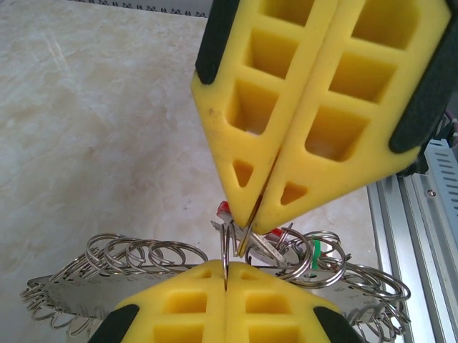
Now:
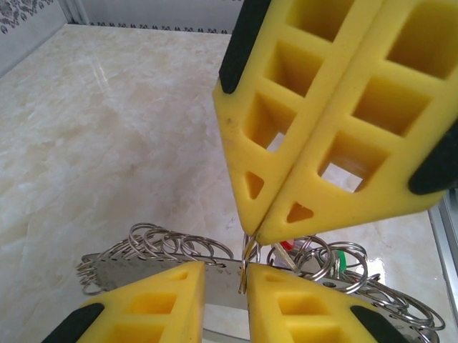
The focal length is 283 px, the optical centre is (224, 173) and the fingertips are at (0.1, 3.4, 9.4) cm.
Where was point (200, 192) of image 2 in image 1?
[159, 175]
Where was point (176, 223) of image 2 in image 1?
[135, 205]
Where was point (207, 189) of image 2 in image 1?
[166, 171]
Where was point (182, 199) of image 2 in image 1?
[141, 181]
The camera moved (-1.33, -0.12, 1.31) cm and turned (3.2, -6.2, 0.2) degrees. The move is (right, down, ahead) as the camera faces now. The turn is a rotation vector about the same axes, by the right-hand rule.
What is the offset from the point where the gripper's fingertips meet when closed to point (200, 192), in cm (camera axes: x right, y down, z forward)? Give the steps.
Match in image 1: (159, 175)
Lens distortion: small
Without the rotation = (159, 175) rotated by (-3.2, 6.2, -0.2) degrees = (191, 191)
Shift in x = 191 − 200 = -9 px, too small to triangulate
Estimated depth ≈ 34.4 cm
Right of the camera = (x − centre x) × depth / focal length = (200 − 224) × 34.4 / 283 = -2.9 cm
Down from the camera = (y − centre y) × depth / focal length = (192 − 173) × 34.4 / 283 = 2.3 cm
Offset = (right, down, depth) − fingertips = (-2.9, 2.3, 34.4) − (0.1, 3.4, 9.4) = (-3.0, -1.1, 25.0) cm
Between the fingers? no
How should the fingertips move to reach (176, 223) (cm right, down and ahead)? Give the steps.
Match in image 1: (135, 205)
Lens distortion: small
Without the rotation = (135, 205) rotated by (-3.2, 6.2, -0.2) degrees = (167, 220)
Shift in x = 167 − 176 = -9 px, too small to triangulate
Estimated depth ≈ 31.9 cm
Right of the camera = (x − centre x) × depth / focal length = (176 − 224) × 31.9 / 283 = -5.4 cm
Down from the camera = (y − centre y) × depth / focal length = (223 − 173) × 31.9 / 283 = 5.6 cm
Offset = (right, down, depth) − fingertips = (-5.4, 5.6, 31.9) − (0.1, 3.4, 9.4) = (-5.5, 2.2, 22.5) cm
Between the fingers? no
